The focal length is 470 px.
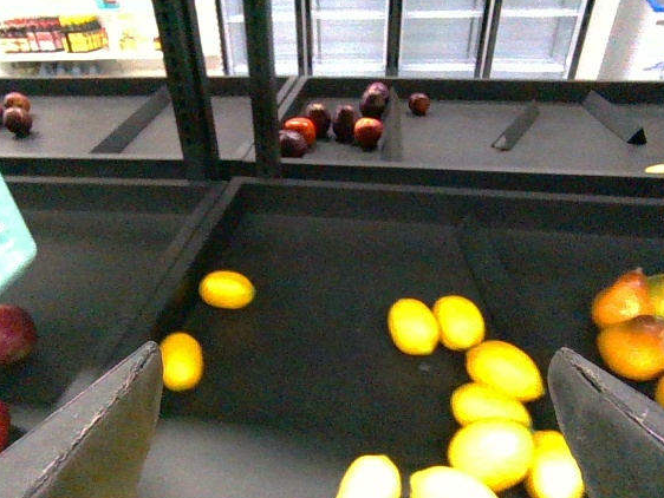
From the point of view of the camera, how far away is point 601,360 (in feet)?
2.073

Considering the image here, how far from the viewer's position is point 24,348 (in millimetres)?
593

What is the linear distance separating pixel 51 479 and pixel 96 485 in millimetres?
12

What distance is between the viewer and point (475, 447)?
0.463 metres

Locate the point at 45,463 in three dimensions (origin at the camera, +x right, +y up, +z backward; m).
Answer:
(-0.040, -0.030, -0.064)

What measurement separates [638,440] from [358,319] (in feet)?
2.117

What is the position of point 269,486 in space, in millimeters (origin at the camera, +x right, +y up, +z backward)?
(-65, -251, -487)

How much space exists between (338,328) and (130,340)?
28.9cm

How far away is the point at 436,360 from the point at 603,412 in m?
0.579

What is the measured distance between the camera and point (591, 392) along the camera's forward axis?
88 millimetres

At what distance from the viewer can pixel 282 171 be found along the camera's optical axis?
3.246 ft

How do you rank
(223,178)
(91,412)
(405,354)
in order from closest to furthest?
(91,412)
(405,354)
(223,178)

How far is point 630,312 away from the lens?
2.069ft

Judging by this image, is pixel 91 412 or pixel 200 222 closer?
pixel 91 412

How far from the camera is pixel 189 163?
93.3 cm

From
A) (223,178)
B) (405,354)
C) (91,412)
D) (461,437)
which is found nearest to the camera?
(91,412)

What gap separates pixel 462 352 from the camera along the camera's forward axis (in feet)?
2.140

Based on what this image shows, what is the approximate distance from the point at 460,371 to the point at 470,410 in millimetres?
100

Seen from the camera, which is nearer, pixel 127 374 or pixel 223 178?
pixel 127 374

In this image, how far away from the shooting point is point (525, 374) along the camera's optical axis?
0.544m

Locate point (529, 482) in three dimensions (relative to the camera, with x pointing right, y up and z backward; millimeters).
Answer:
(191, -225, -453)

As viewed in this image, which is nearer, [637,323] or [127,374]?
[127,374]
